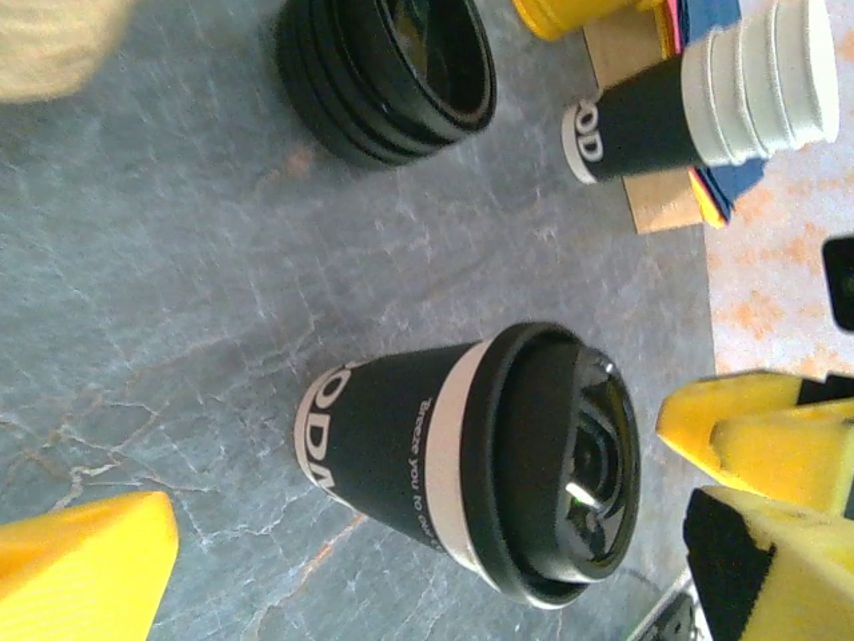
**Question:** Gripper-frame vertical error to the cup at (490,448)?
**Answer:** 2.1 centimeters down

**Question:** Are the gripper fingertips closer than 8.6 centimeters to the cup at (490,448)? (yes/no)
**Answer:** Yes

